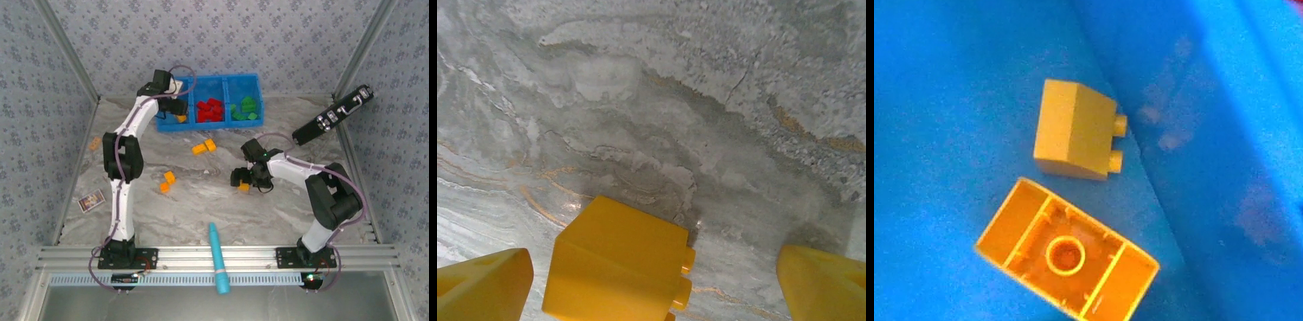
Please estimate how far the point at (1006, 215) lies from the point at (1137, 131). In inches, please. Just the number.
2.6
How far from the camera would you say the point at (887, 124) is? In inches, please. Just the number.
8.3
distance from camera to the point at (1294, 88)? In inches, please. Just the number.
3.9
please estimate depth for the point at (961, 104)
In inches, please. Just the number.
8.4
